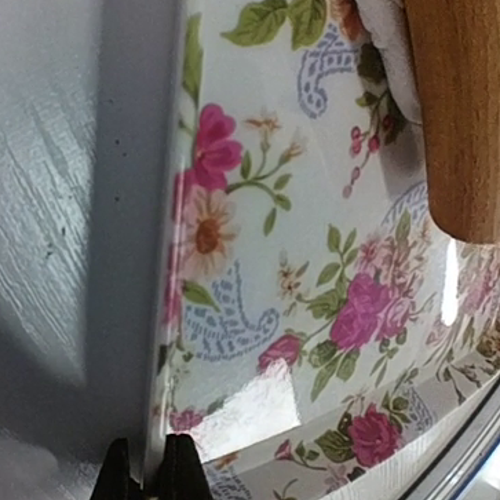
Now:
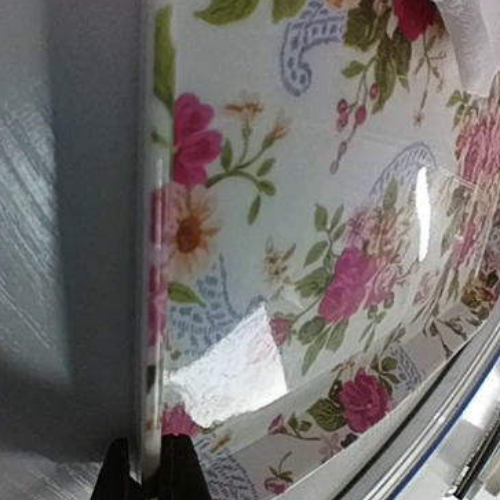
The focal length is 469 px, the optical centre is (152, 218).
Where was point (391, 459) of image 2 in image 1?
out of view
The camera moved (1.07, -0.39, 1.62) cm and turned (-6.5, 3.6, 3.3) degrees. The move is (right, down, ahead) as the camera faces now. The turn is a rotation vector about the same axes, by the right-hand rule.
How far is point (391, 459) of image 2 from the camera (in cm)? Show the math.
Match in image 1: out of view, so can't triangulate
Depth by eye ≈ 21.8 cm
